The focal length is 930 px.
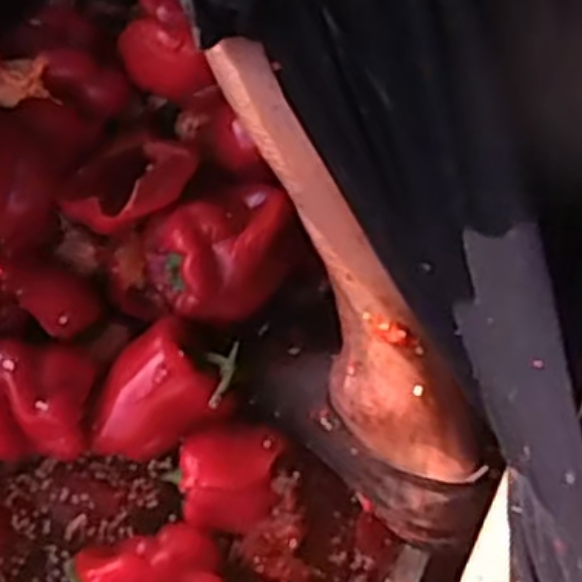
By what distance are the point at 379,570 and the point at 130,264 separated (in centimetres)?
27.2

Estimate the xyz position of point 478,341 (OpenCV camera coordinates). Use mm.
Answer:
(81, 21, 423)

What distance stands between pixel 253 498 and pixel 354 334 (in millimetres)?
132

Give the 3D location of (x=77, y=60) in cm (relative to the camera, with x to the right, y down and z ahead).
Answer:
(-14.7, -15.9, 62.1)

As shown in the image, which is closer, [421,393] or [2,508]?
[421,393]

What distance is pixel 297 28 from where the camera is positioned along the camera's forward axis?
43.5 centimetres

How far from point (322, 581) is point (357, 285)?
0.786 ft

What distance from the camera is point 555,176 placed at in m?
0.46

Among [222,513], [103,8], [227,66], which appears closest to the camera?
[227,66]

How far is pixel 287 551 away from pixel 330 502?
4.9 centimetres

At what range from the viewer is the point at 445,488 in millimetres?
561

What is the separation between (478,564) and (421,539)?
7.9cm

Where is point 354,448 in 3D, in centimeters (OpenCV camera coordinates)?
(3.7, 9.6, 58.7)

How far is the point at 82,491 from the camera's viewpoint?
629 millimetres

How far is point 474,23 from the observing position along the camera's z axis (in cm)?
43.0

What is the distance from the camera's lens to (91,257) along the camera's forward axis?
632mm

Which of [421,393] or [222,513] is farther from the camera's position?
[222,513]

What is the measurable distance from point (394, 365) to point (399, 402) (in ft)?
0.07

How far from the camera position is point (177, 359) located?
58.7 centimetres

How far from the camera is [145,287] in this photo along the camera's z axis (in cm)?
64.7

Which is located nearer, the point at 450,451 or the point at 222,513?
the point at 450,451

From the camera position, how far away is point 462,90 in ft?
1.39

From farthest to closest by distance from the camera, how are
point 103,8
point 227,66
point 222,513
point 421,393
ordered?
point 103,8 > point 222,513 > point 421,393 > point 227,66
